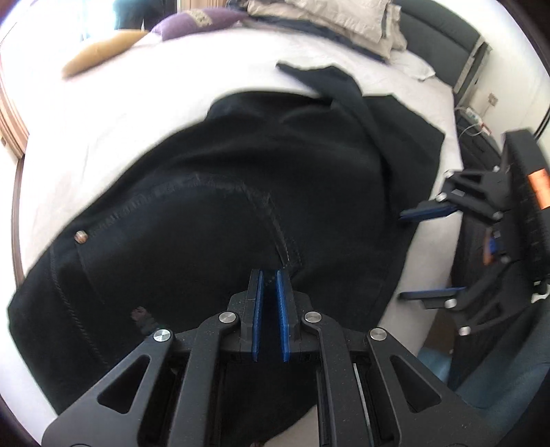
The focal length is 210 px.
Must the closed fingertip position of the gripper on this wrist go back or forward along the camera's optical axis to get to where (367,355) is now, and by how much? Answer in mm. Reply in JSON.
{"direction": "back", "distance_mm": 71}

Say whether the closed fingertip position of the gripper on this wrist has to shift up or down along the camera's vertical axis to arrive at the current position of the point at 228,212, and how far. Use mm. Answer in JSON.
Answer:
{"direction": "up", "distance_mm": 45}

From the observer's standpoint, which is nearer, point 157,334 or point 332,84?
point 157,334

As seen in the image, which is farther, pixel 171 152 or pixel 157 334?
pixel 171 152

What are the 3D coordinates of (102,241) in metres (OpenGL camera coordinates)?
(-0.150, -0.015, -0.146)

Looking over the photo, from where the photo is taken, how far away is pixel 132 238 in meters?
0.148

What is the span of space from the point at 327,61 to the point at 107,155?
58.1 centimetres

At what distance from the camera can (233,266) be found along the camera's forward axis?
154 mm

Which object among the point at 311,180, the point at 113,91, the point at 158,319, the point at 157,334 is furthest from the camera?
the point at 113,91

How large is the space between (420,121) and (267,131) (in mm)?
375

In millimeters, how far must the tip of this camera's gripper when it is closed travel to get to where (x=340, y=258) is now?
69

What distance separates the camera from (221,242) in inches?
6.37

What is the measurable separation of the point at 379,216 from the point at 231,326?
16.6 centimetres

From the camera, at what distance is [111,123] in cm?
23.0

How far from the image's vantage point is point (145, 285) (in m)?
0.135

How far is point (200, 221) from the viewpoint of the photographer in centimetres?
16.7

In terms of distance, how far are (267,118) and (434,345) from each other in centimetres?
31.2

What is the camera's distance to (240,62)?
365 mm

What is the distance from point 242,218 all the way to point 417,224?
0.186 m

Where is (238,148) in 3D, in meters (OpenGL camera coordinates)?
(-0.033, 0.078, -0.208)

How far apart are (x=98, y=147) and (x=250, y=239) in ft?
0.820

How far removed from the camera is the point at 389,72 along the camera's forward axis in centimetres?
56.6

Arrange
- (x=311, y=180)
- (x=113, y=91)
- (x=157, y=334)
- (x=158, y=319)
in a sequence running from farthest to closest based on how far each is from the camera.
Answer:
(x=113, y=91) → (x=311, y=180) → (x=158, y=319) → (x=157, y=334)

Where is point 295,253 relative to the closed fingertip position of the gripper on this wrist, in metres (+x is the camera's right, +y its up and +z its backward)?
(0.019, 0.012, -0.035)

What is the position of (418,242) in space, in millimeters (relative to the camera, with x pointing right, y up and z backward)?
(160, -19, -190)

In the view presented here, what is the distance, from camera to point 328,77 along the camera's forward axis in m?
0.352

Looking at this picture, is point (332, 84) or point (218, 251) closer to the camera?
point (218, 251)
